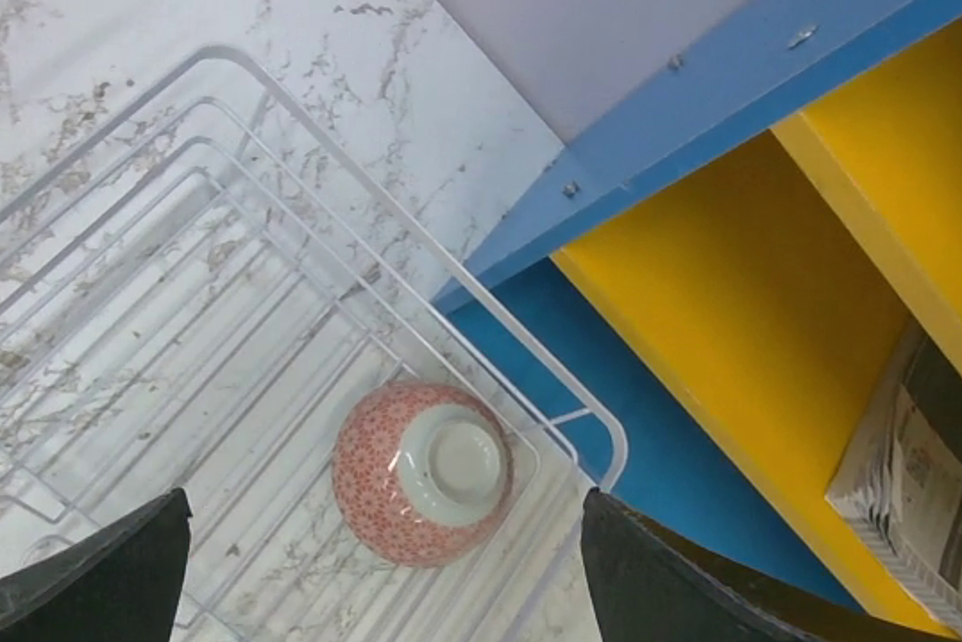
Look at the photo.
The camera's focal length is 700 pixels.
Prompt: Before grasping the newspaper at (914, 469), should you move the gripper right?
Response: Yes

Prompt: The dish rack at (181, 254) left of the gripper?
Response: Yes

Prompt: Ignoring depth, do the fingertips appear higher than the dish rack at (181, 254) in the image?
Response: No.

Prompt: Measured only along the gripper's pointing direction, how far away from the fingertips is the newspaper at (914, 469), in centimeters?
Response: 16.7 cm forward.

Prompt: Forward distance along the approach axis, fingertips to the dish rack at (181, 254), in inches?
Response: About 10.6 in, forward only.

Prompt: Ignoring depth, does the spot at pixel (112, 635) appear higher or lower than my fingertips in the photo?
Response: In the photo, the spot at pixel (112, 635) appears lower than the fingertips.

